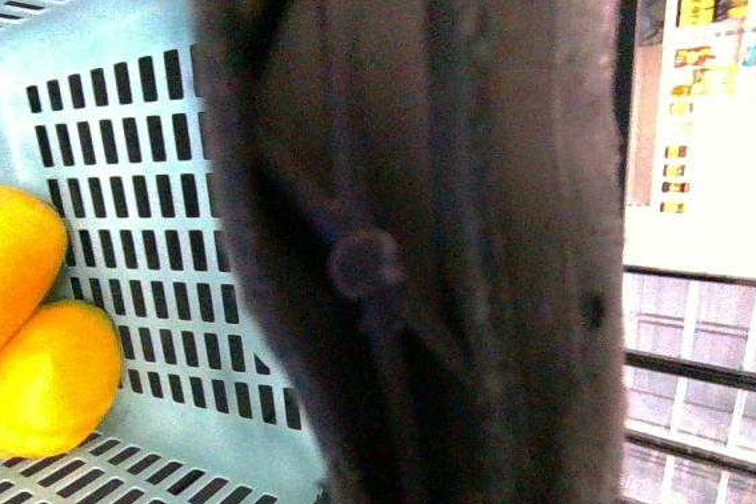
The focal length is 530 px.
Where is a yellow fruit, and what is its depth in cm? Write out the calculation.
Position in the image: (39, 398)
Endpoints: (7, 345), (92, 428)
Apparent size = √((92 − 7)² + (428 − 345)²) = 119 px
Real size ≈ 5.8 cm
Distance from the camera = focal length × real size ÷ apparent size = 530 × 5.8 ÷ 119 = 25.8 cm
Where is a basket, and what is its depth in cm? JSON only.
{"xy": [68, 102], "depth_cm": 24.8}
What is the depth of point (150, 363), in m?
0.27
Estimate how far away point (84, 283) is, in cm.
27.8
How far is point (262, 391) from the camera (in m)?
0.25
